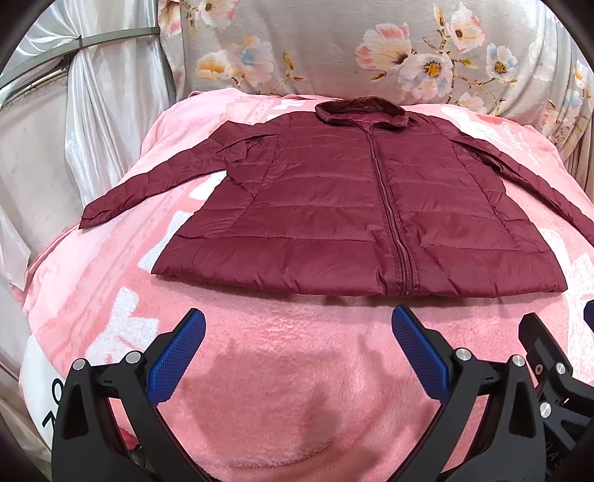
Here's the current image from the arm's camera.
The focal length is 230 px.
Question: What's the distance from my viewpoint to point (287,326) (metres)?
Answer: Depth: 0.185 m.

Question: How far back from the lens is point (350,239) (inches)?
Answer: 8.1 in, roughly.

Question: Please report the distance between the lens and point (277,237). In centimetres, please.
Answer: Looks like 22.1 cm.

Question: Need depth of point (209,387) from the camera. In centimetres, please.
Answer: Maybe 14.8 cm.

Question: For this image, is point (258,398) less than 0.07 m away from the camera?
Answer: no

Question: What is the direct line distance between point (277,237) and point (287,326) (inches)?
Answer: Looks like 3.3 in.

